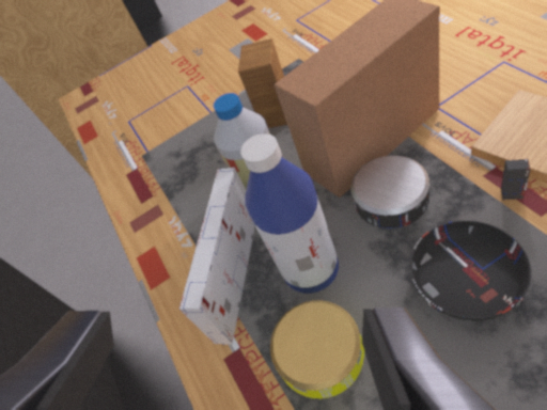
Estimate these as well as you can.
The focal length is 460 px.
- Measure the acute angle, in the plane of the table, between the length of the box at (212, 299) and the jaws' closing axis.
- ~81°
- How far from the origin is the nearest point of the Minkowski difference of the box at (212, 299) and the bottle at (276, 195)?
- ~4.4 centimetres
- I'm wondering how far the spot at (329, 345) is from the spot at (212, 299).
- ~11.8 centimetres
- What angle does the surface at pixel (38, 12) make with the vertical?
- ~0°
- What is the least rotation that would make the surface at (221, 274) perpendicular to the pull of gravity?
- ~90°
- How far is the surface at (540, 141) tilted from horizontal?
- ~0°
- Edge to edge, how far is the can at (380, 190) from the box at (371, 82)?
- ~0.8 centimetres
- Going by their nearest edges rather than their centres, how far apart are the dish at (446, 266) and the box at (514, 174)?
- ~5.3 centimetres
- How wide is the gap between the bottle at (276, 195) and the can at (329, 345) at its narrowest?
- ~2.4 centimetres
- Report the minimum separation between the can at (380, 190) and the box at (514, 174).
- ~7.4 centimetres
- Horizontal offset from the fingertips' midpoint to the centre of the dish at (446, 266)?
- ~20.8 centimetres
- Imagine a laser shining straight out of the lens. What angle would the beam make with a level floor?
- ~49°
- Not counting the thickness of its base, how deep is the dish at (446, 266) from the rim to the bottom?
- ~2.0 centimetres
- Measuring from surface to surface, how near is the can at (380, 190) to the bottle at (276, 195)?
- ~5.0 centimetres
